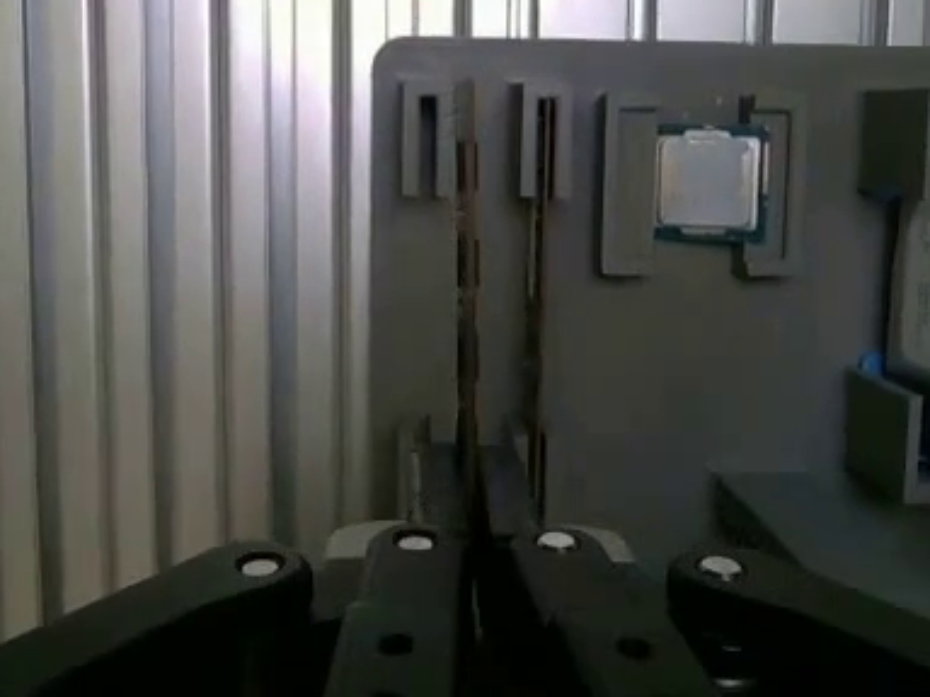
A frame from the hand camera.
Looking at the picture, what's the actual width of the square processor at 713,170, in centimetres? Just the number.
3.4
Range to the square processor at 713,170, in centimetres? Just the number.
30.2
